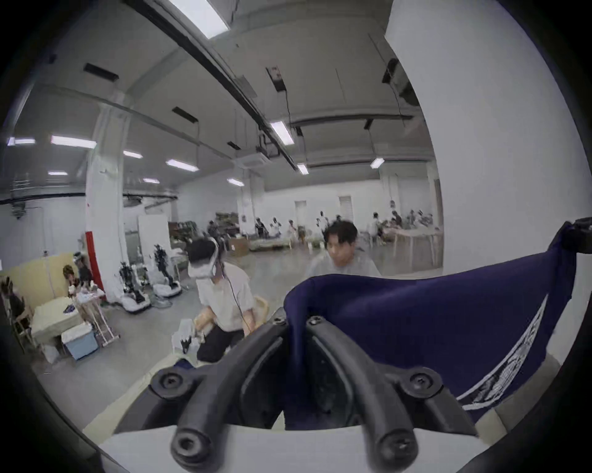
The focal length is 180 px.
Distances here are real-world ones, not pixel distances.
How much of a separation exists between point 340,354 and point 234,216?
864.8cm

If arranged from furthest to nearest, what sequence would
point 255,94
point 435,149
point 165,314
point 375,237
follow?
1. point 375,237
2. point 255,94
3. point 165,314
4. point 435,149

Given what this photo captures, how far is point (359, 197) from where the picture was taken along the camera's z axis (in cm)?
715.4

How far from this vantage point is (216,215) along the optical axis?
8038 millimetres

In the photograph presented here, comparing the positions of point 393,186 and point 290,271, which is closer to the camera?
point 290,271

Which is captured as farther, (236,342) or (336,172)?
(336,172)

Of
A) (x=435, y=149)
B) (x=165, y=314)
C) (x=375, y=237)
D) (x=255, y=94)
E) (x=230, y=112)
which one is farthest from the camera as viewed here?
(x=375, y=237)

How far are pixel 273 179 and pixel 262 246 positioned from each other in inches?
124.79

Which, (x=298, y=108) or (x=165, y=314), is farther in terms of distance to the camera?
(x=298, y=108)

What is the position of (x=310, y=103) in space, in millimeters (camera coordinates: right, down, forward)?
(424, -4153, 4434)

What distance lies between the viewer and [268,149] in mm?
5279

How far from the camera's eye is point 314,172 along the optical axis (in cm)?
757.6

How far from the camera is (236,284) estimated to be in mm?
1085

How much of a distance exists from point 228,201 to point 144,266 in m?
5.68

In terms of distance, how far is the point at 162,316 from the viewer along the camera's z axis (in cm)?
226.4

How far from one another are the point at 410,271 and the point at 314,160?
624.1 cm

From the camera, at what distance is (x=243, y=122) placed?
5.20m

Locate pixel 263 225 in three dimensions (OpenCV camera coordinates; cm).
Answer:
(-155.1, -52.4, 807.9)

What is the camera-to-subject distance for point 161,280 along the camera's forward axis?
312.9 cm

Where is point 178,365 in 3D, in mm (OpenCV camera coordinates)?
(-772, 843, 766)

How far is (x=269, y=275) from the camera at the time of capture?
4.45m

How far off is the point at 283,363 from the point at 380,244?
673.5 centimetres

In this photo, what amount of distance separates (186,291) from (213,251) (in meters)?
3.36
